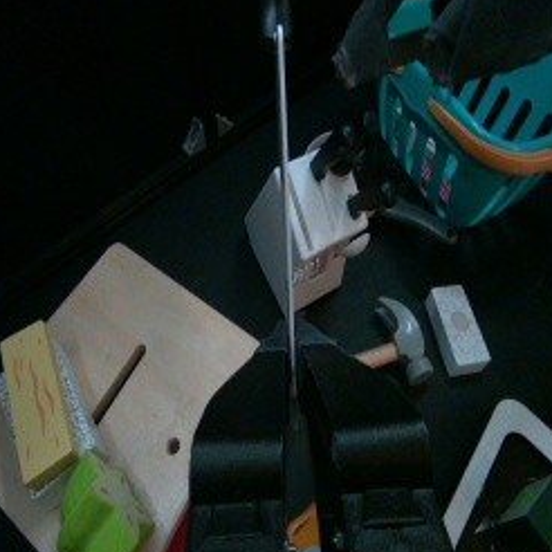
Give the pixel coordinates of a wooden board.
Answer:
[158, 362]

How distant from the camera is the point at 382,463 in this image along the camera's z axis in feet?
0.233

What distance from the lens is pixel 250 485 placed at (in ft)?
0.230

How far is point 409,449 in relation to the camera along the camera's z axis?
72 mm

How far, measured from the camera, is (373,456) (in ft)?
0.233

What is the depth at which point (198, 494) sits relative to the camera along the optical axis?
0.228ft

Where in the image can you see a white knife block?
(322, 216)

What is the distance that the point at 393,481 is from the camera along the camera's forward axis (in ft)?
0.233
